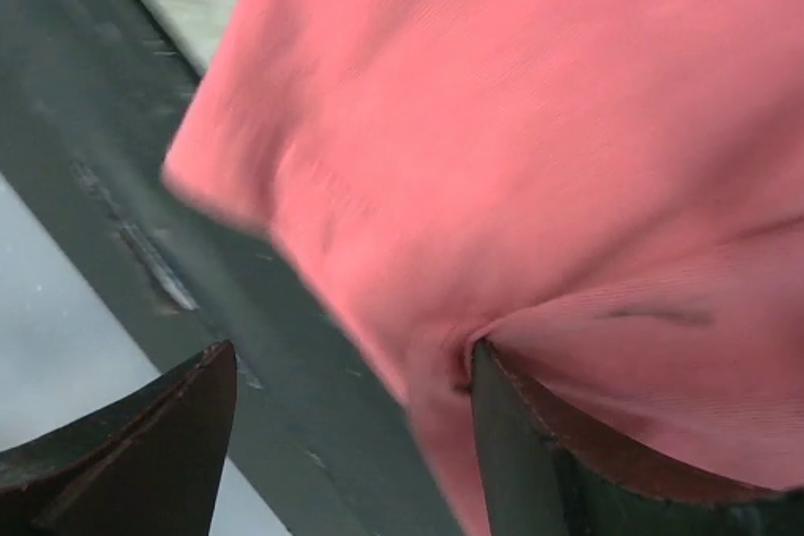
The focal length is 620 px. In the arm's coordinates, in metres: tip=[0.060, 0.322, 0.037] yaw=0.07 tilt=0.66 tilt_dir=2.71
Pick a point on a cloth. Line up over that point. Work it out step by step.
Cloth: pixel (558, 132)
Spot straight below the gripper: (373, 336)
Gap right in the picture: about 0.034 m
Gap up in the picture: about 0.057 m
Picture right, in the arm's axes = (cos(yaw), sin(yaw)) = (cos(0.07), sin(0.07)) = (0.998, 0.070)
Picture up, in the arm's axes = (-sin(yaw), cos(yaw)) = (-0.070, 0.998)
Move = gap right * picture right + gap up * picture up = 0.034 * (0.998, 0.070) + 0.057 * (-0.070, 0.998) = (0.030, 0.059) m
Target = tip + move = (0.060, 0.322) + (0.030, 0.059) = (0.090, 0.381) m
Distance to move = sqrt(0.030^2 + 0.059^2) = 0.066 m
Lined up to begin with (within 0.02 m)? 0.066 >= 0.02, so no
